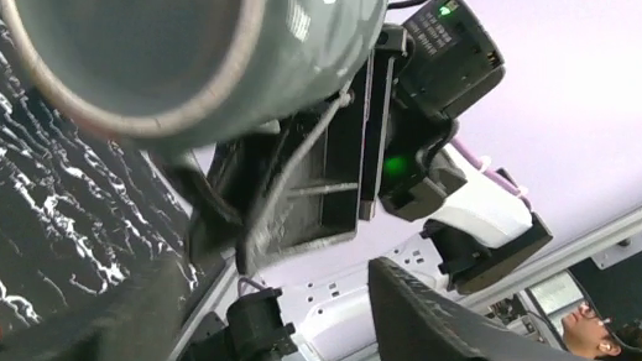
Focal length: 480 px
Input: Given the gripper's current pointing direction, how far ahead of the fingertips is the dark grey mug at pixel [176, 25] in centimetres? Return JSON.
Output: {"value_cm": 2.3}
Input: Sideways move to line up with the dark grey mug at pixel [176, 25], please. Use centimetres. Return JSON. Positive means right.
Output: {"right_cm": -2.3}
